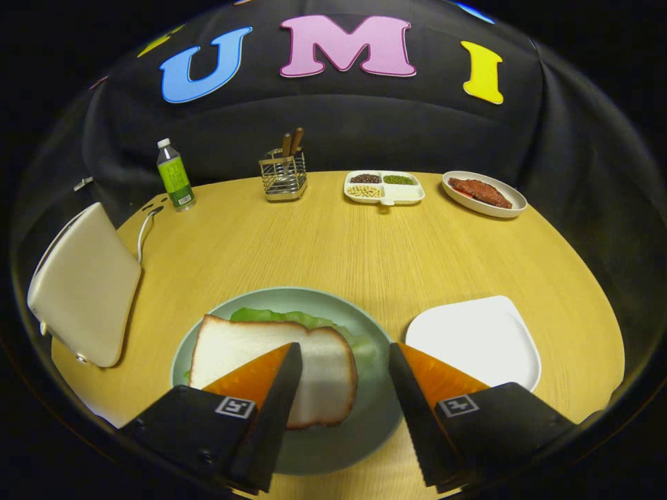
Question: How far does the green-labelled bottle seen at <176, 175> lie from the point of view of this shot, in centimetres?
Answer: Around 41.9 cm.

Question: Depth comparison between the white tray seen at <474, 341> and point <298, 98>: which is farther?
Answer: Point <298, 98>.

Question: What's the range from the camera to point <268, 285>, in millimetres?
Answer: Around 260 mm.

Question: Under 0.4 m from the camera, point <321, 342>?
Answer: Yes.

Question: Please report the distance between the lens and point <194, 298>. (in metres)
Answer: Around 0.245 m.

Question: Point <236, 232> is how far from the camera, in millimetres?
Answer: Around 359 mm.

